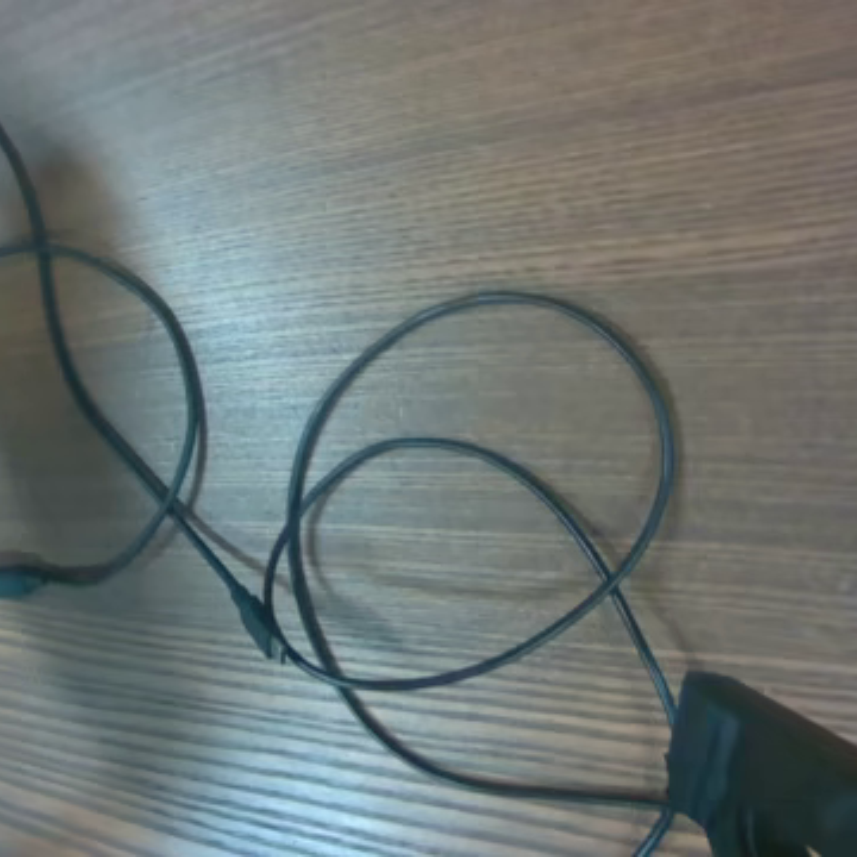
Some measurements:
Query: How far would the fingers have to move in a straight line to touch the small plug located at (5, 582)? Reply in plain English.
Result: I estimate 31.1 centimetres.
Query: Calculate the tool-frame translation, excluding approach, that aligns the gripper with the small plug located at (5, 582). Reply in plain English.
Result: Move the gripper 15.0 centimetres left and 14.8 centimetres down.
